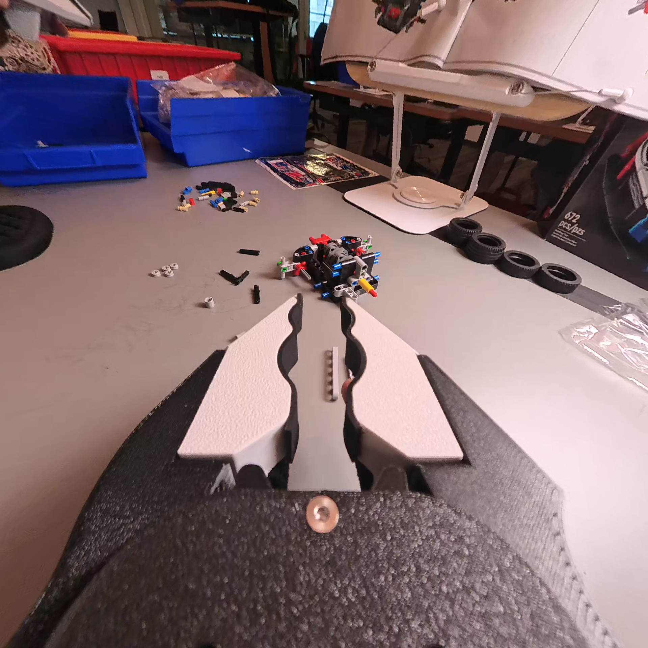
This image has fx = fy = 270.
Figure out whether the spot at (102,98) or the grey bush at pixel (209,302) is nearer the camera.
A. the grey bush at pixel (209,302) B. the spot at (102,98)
A
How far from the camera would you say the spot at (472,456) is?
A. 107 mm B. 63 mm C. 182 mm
B
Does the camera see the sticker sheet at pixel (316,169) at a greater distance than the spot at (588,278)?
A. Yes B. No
A
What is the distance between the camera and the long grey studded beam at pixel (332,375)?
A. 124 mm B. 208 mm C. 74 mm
B
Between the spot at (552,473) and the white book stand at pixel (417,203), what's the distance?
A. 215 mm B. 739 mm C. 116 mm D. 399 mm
D
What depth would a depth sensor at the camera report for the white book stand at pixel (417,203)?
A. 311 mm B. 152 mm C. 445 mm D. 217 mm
C
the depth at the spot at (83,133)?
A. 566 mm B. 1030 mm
A
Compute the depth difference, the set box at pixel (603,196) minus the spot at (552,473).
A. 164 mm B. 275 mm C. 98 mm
A
